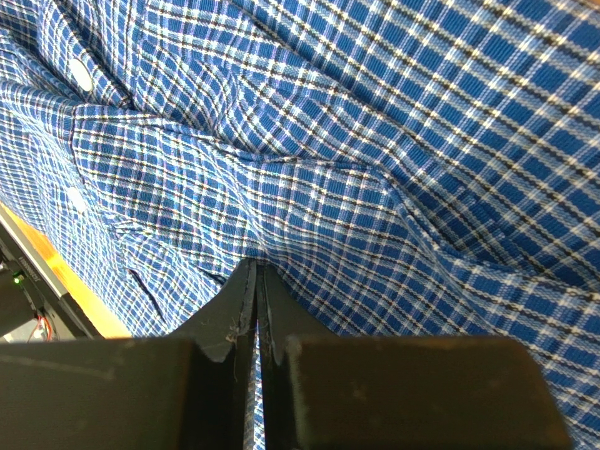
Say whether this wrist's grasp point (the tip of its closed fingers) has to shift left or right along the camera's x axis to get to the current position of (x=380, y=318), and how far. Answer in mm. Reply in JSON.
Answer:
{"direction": "right", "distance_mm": 37}

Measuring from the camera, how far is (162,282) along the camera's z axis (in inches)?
7.05

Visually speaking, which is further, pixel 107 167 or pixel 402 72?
pixel 107 167

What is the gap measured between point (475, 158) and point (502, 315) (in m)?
0.036

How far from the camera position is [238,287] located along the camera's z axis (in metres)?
0.111

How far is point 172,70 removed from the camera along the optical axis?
12.6 cm

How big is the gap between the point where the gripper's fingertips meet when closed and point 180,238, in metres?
0.033

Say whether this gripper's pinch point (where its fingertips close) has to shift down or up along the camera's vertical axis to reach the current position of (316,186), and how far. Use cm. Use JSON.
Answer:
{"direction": "up", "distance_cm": 2.7}

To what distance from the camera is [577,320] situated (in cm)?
8.7

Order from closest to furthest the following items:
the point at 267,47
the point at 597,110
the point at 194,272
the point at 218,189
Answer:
the point at 597,110
the point at 267,47
the point at 218,189
the point at 194,272

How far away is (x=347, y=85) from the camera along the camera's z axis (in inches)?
3.94

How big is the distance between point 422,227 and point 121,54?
114 millimetres

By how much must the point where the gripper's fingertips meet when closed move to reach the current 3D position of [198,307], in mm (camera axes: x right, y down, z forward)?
(-29, 19, 20)

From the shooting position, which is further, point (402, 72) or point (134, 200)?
point (134, 200)

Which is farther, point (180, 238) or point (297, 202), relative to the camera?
point (180, 238)

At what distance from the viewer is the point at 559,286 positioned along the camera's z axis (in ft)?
0.285

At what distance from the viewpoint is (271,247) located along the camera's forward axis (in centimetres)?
12.8

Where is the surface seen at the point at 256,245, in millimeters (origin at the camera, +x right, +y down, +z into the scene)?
(-15, 7, 134)

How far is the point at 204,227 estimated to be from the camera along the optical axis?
14.4 centimetres

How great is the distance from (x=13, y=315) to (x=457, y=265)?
432 millimetres

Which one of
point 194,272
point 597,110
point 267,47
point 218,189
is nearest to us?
point 597,110

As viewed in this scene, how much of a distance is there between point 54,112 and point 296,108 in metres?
0.105

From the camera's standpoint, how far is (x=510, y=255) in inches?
3.75

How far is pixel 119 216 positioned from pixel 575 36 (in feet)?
0.489

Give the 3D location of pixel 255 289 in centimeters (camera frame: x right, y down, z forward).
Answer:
(-1.3, 1.8, 11.5)

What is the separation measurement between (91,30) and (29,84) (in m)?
0.054

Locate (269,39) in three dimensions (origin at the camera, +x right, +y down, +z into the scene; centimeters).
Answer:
(-0.8, -4.8, 10.3)
